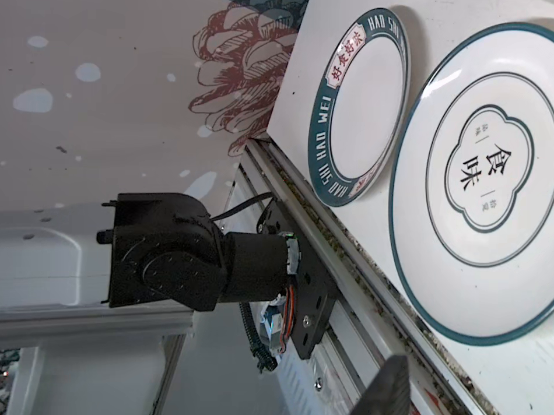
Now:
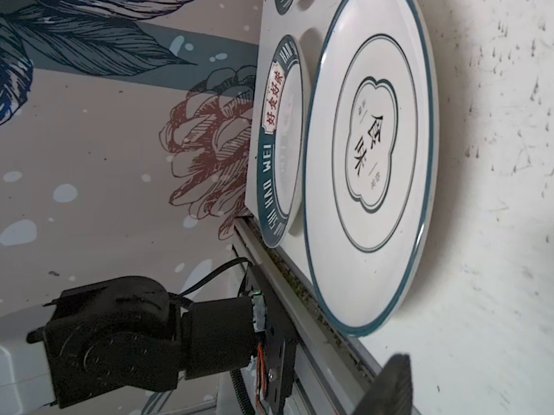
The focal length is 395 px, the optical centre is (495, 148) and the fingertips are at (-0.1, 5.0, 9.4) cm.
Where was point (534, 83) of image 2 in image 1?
out of view
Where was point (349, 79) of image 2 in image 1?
[467, 95]
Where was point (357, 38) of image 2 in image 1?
[490, 65]
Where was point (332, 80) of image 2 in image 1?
[449, 89]
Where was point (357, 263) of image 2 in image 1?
[451, 268]
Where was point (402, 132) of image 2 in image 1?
[535, 179]
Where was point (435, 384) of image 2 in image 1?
[527, 402]
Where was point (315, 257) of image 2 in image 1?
[402, 246]
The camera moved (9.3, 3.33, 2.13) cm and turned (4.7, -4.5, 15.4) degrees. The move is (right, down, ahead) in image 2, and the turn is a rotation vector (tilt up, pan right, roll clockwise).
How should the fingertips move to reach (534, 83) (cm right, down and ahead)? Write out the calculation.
Same point in image 1: out of view, so can't triangulate
Depth ≈ 13.6 cm
Right of the camera = (x − centre x) × depth ÷ focal length = (534 − 495) × 13.6 ÷ 395 = 1.3 cm
Down from the camera = (y − centre y) × depth ÷ focal length = (83 − 148) × 13.6 ÷ 395 = -2.2 cm
Offset = (right, down, depth) − fingertips = (1.3, -2.2, 13.6) − (-0.1, 5.0, 9.4) = (1.4, -7.2, 4.2) cm
Between the fingers? no
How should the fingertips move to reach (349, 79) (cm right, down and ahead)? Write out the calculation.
Same point in image 1: (467, 95)
Lens distortion: small
With the camera's turn undone = (467, 95) rotated by (-4.7, 4.5, -15.4) degrees = (489, 133)
Disparity in x = 489 − 349 = 140 px
Pixels from centre = 489 − 495 = -6 px
Depth = (focal length × move right − pixels from centre × move ahead) ÷ disparity = (395 × 9.3 − (-6) × 2.13) ÷ 140 = (3673.5 − (-12.78)) ÷ 140 = 3686.28 ÷ 140 = 26.3 cm
Right of the camera ≈ -9.8 cm
Down from the camera ≈ -4.3 cm
Offset = (right, down, depth) − fingertips = (-9.8, -4.3, 26.3) − (-0.1, 5.0, 9.4) = (-9.7, -9.3, 16.9) cm
Between the fingers? no
